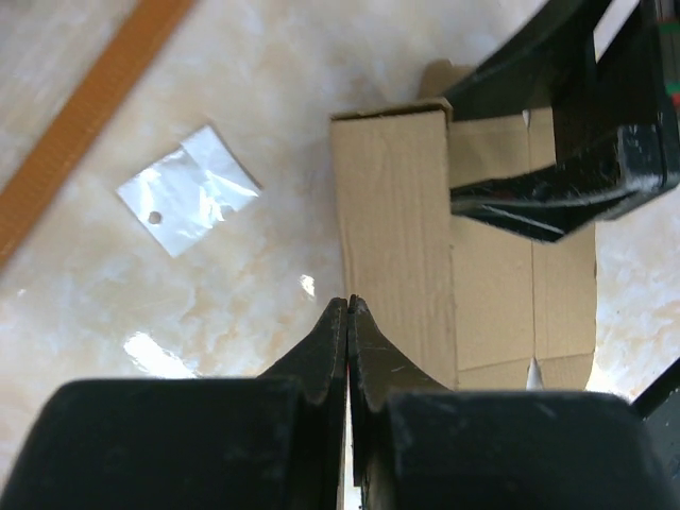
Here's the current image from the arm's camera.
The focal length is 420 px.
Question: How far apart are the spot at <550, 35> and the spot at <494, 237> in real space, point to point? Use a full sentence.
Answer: The distance from the spot at <550, 35> to the spot at <494, 237> is 5.5 inches.

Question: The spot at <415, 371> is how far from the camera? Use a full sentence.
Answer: From where the picture was taken, the spot at <415, 371> is about 3.3 inches away.

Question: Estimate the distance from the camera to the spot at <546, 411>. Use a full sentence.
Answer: Relative to the camera, the spot at <546, 411> sits at a depth of 1.3 inches.

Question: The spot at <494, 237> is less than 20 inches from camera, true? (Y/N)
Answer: Y

